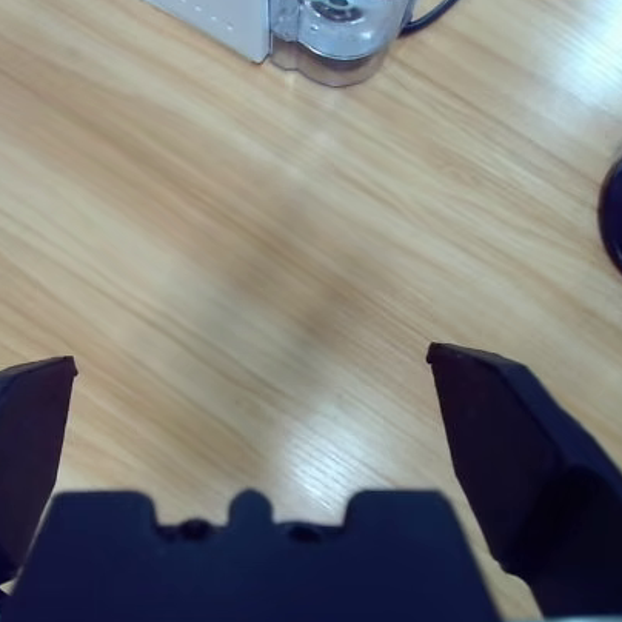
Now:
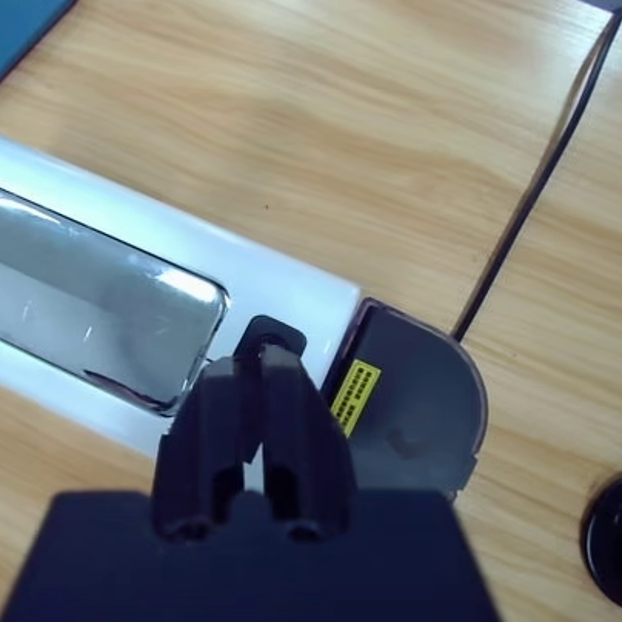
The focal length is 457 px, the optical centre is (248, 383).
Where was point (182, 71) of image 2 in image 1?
out of view
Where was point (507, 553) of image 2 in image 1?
[514, 214]
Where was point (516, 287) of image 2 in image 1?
out of view
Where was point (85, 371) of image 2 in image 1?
out of view
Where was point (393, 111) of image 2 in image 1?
out of view
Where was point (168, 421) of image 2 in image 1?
out of view
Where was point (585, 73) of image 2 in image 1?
out of view
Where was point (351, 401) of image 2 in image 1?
out of view
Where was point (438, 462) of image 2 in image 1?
out of view
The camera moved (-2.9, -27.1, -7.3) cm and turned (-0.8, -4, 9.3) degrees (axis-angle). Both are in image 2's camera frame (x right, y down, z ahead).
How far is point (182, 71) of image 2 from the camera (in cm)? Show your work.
Same point in image 1: out of view, so can't triangulate
Depth ≈ 38.0 cm
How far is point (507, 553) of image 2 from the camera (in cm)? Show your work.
Same point in image 1: (514, 214)
Lens distortion: small
Corrected for the turn = (514, 214) rotated by (0.8, 4, -9.3) degrees = (527, 154)
Parallax in y = 154 − 553 = -399 px
Pixels from centre = 154 − 383 = -229 px
Depth = (focal length × move down − pixels from centre × move ahead) ÷ parallax = (457 × (-27.1) − (-229) × (-7.3)) ÷ (-399) = (-12384.7 − 1671.7) ÷ (-399) = -14056.4 ÷ (-399) = 35.2 cm
